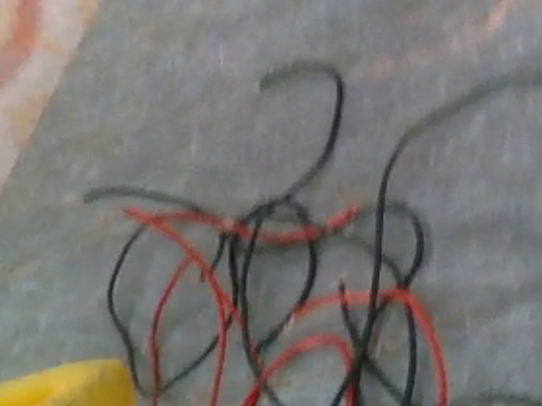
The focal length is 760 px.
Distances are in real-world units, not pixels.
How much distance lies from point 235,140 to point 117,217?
11.0cm

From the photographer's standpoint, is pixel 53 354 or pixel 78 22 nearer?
pixel 53 354

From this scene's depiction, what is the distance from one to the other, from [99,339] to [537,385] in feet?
0.979

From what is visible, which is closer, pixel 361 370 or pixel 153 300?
pixel 361 370

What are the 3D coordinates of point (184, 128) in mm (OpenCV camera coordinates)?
(-58, -53, 543)

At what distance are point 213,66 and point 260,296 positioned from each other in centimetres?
19.9

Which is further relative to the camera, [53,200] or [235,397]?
[53,200]

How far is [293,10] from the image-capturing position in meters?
0.514

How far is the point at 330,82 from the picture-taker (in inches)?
18.02

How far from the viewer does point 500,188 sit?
34.4 centimetres

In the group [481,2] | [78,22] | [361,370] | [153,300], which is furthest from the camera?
[78,22]

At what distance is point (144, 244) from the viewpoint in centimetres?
51.9

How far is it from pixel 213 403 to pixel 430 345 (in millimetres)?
124

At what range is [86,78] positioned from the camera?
2.233 feet

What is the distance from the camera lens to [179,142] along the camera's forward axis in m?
0.542

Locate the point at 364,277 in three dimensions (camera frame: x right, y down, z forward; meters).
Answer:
(0.047, 0.037, 0.381)

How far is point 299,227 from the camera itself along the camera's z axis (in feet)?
1.399

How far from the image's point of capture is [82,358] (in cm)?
51.4

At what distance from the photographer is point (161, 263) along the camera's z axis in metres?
0.498

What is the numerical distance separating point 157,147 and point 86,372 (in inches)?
18.55

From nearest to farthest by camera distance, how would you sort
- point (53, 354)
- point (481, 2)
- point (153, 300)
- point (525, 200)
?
point (525, 200) → point (481, 2) → point (153, 300) → point (53, 354)

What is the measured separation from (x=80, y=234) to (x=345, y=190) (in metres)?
0.239

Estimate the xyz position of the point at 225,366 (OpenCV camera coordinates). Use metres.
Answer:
(-0.022, 0.085, 0.423)
